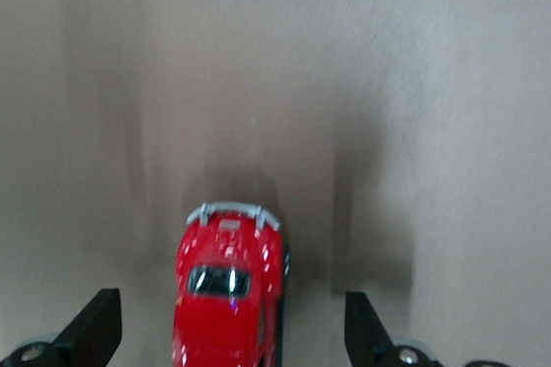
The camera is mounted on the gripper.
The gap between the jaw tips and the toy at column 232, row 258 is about 4.0 centimeters.
